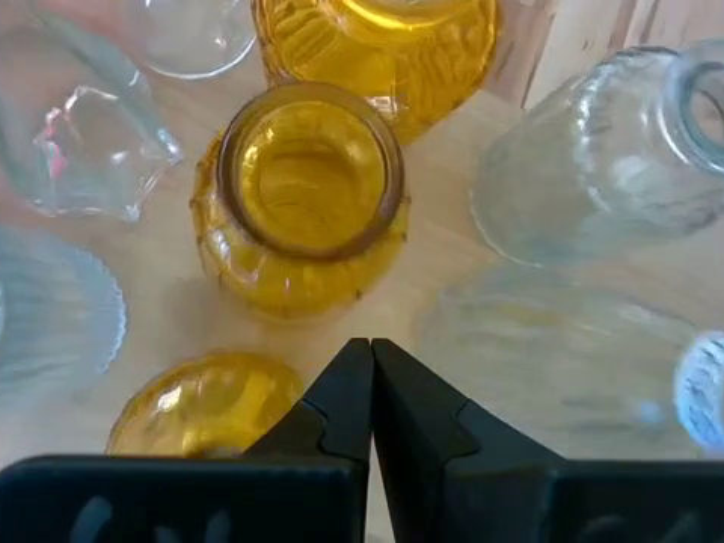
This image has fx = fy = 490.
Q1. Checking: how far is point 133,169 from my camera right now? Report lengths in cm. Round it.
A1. 19

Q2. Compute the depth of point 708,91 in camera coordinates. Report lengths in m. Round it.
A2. 0.13

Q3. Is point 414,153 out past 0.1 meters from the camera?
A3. yep

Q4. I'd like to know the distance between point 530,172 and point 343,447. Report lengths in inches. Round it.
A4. 5

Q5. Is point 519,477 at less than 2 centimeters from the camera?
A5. nope

